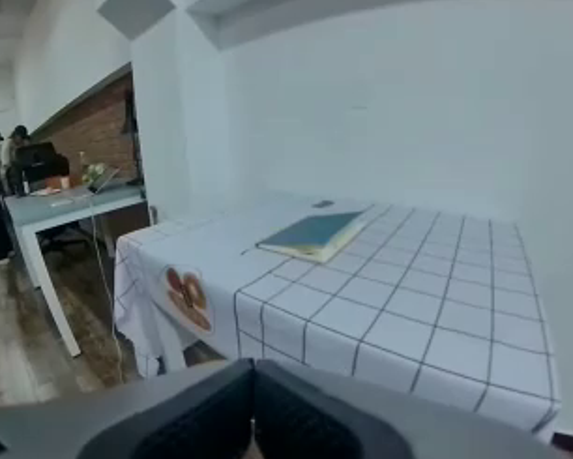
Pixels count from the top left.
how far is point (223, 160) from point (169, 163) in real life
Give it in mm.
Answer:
Somewhere around 229 mm.
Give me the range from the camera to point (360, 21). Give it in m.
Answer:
0.688 m, roughly.
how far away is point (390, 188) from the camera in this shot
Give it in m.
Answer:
About 0.802 m.
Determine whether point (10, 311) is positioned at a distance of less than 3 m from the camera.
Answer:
yes
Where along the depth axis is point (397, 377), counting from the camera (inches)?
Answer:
10.8 in, roughly.
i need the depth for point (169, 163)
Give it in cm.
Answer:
Estimated at 108.7 cm.
